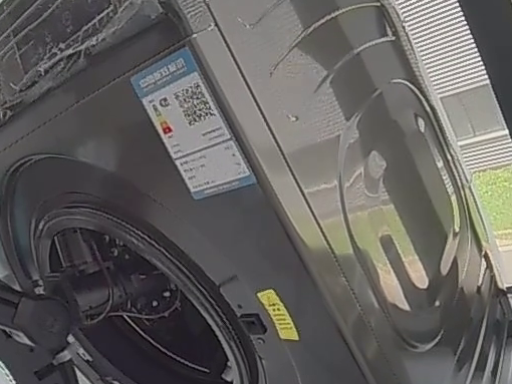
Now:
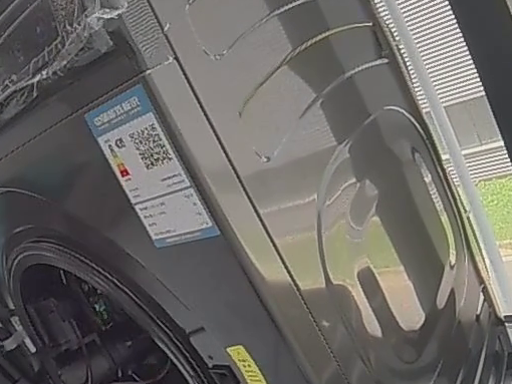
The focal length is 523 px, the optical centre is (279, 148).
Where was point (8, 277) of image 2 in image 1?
[35, 246]
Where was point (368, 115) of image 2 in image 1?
[376, 89]
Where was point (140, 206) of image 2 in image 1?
[180, 160]
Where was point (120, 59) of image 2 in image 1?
[166, 27]
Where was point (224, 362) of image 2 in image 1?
[253, 309]
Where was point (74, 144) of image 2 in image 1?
[116, 108]
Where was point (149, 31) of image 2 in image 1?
[193, 0]
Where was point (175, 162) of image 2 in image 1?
[217, 118]
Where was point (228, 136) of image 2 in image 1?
[261, 97]
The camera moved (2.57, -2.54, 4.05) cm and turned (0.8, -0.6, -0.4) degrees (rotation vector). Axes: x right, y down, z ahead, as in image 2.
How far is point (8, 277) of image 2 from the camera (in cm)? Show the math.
Same point in image 1: (35, 246)
Lens distortion: too large to triangulate
Estimated depth: about 58.8 cm
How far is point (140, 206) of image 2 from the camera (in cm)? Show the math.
Same point in image 1: (180, 160)
Lens distortion: small
Without the rotation = (180, 160) rotated by (-0.8, 0.6, 0.4) degrees = (186, 167)
Disparity in x = 186 - 140 = 46 px
Pixels from centre = 186 - 279 = -93 px
Depth = (focal length * move right - pixels from centre * move ahead) / disparity = (523 * 2.57 - (-93) * 4.05) / 46 = (1344.11 - (-376.65)) / 46 = 1720.76 / 46 = 37.4 cm
